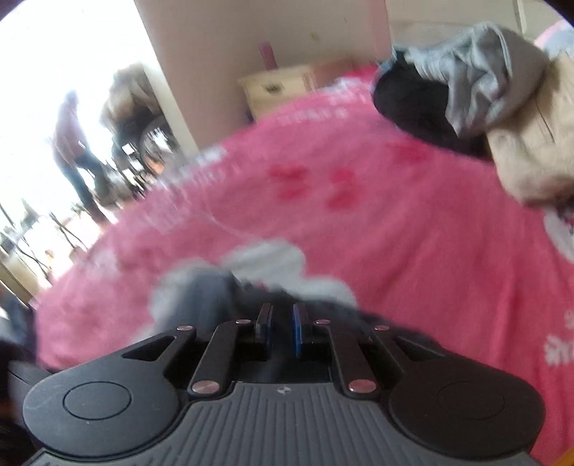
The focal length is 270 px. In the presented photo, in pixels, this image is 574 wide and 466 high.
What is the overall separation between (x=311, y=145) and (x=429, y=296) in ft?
1.238

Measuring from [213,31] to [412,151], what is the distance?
4.869 ft

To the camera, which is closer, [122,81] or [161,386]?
[161,386]

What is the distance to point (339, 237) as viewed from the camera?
30.0cm

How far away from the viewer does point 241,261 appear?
1.033 feet

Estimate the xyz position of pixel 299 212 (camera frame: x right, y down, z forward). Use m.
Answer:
(0.018, -0.050, 0.355)

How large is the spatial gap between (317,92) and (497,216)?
2.401ft

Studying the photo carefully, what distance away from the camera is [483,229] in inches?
9.45

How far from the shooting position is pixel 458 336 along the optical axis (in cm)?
17.5

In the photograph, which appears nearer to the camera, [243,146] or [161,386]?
[161,386]

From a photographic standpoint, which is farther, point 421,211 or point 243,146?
point 243,146

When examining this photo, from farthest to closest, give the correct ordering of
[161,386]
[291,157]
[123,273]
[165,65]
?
[165,65] → [291,157] → [123,273] → [161,386]

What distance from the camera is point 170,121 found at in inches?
56.38

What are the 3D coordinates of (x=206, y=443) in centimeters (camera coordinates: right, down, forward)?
(-1.5, 3.7, 4.0)

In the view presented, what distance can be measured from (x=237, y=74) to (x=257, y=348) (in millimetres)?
1710

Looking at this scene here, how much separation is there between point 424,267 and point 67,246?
2.548m

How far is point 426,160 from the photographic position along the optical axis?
0.363 metres

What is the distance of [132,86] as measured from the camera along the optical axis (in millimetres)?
1264

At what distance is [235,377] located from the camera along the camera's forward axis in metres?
0.064

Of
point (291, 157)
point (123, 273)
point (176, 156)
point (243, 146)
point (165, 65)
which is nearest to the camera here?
point (123, 273)

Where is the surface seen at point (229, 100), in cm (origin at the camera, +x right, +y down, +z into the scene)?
(-33.6, -90.1, 142.6)

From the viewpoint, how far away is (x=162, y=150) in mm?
1690

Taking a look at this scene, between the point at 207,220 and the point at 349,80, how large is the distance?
0.785 m
